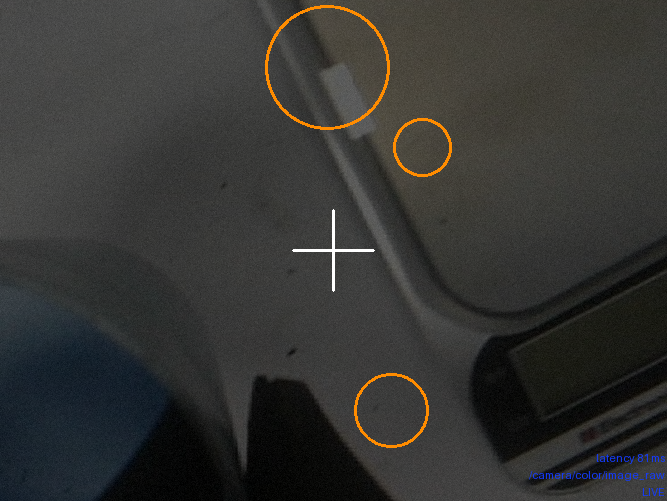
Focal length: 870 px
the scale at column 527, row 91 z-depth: 19.8 cm
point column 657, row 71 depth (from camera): 19.8 cm
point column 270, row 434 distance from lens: 9.6 cm
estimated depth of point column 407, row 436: 24.0 cm
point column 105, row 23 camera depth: 22.0 cm
